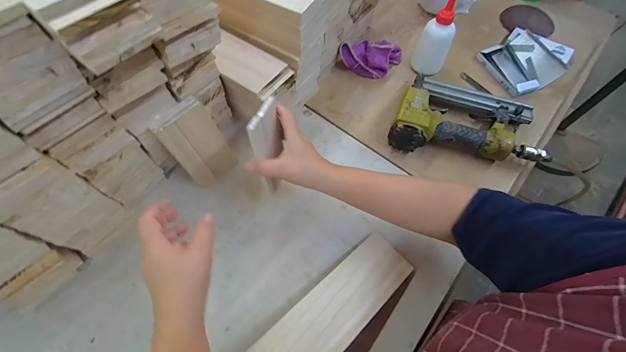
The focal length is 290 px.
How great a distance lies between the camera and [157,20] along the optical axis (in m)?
0.295

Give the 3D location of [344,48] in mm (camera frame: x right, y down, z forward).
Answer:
(63, -252, 562)

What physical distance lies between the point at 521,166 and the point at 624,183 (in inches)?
40.48

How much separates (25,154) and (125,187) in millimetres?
147

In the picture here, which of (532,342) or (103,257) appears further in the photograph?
(103,257)

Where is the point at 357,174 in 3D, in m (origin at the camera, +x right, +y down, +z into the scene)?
(0.056, -0.002, 0.359)

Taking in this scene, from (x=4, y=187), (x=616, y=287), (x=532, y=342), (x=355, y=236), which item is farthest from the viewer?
(x=355, y=236)

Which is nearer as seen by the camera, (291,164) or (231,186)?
(291,164)

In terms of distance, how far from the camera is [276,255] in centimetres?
42.7

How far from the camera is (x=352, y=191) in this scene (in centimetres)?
36.1

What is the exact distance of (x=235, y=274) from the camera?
0.411 meters

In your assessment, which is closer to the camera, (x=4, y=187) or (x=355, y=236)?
(x=4, y=187)

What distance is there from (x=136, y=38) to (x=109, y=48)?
0.99 inches

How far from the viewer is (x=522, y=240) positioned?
0.863 feet

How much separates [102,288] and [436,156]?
0.548m

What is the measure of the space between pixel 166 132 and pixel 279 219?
8.01 inches

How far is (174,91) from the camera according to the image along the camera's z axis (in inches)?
15.55

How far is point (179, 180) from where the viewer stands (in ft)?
1.610

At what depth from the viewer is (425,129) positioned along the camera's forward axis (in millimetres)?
462

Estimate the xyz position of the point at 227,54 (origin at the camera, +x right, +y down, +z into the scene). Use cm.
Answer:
(-13.6, -19.2, 45.1)

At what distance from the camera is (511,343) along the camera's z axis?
221 millimetres

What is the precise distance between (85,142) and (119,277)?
7.93 inches

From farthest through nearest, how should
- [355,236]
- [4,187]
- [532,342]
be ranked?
[355,236], [4,187], [532,342]
